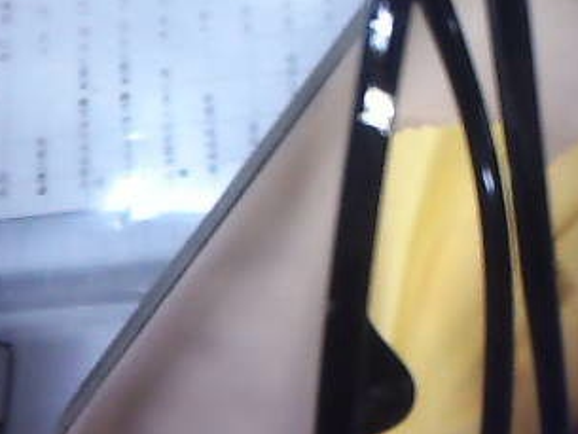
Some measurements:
1. What's the depth of the surface at x=38, y=370 in this frame?
Approx. 21.4 centimeters.
2. Checking: how far is the surface at x=107, y=173 from my camera right now?
Approx. 21.5 centimeters.
3. How far back from the lens is the surface at x=127, y=243?
Approx. 21.3 centimeters.
4. Quick one: depth of the surface at x=158, y=199?
Approx. 21.2 centimeters.
